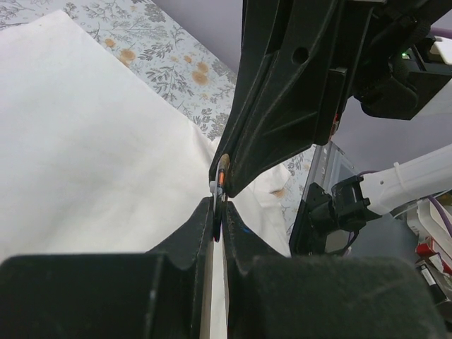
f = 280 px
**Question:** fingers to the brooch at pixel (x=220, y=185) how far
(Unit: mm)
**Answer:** Around 13 millimeters to the brooch at pixel (x=220, y=185).

